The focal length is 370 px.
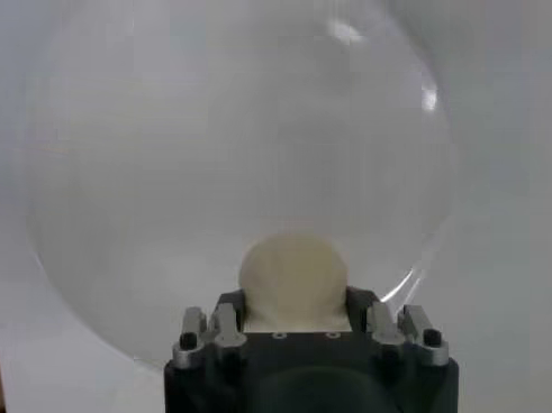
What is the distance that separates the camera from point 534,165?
32.4cm

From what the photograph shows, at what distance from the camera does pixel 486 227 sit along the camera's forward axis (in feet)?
1.060

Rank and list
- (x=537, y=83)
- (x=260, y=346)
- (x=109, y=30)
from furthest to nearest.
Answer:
(x=537, y=83) > (x=109, y=30) > (x=260, y=346)

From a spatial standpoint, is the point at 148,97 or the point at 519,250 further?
the point at 519,250

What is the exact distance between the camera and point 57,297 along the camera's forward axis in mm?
282

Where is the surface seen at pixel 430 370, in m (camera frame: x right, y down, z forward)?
(0.059, 0.063, 0.140)

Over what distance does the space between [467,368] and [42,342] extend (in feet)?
1.189

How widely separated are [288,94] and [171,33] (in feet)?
0.309

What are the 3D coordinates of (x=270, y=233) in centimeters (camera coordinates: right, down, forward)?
(-0.4, 2.2, 29.6)

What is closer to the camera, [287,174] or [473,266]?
[287,174]

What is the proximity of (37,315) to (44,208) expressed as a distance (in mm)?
88

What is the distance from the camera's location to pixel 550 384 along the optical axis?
0.347 m

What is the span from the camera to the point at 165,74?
0.271 meters

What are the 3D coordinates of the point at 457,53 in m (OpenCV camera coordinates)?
(0.151, -0.128, 0.308)

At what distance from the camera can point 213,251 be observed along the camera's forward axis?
11.50 inches

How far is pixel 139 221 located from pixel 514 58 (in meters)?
0.339

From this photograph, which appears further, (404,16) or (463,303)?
(463,303)

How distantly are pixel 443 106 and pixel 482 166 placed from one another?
6.4 cm

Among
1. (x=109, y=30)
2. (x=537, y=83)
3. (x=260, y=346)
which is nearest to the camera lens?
(x=260, y=346)

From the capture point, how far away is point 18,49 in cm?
26.6

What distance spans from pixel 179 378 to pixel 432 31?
31.4 cm

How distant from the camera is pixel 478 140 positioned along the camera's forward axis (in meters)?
0.316

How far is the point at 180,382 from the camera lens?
13.3 cm
